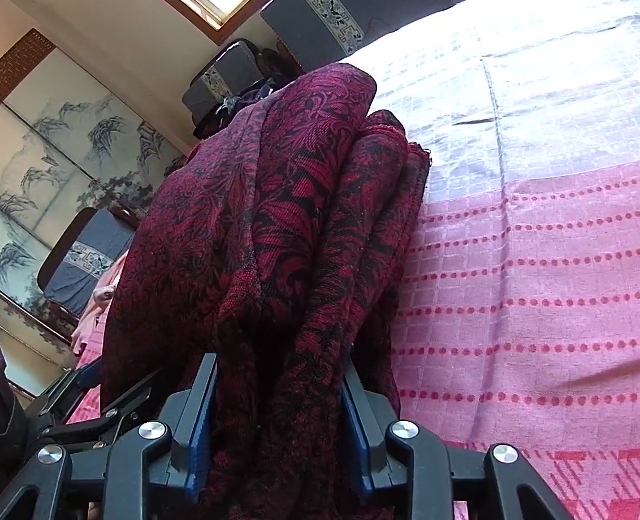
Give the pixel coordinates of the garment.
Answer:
[276,207]

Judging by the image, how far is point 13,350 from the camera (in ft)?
4.20

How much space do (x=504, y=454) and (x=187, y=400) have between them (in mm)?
85

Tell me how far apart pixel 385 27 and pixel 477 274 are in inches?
49.70

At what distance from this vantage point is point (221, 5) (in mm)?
1447

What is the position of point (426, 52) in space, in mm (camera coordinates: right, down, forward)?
(142, -261, 370)

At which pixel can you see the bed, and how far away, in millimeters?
[558, 258], 133 millimeters

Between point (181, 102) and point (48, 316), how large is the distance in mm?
1397

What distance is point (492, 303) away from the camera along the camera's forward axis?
0.14 m

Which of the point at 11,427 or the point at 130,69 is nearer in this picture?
the point at 11,427

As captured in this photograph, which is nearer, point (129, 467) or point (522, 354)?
point (129, 467)

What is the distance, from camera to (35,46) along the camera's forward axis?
126.4 centimetres

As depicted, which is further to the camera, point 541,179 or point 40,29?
point 40,29

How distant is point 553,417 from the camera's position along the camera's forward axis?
0.10 metres

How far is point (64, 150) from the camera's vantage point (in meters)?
1.52

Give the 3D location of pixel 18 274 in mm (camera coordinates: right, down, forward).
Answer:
(-1512, 57, 1275)

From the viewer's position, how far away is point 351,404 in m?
0.09

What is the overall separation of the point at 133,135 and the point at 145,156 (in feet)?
0.51

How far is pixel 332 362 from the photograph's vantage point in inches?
3.68
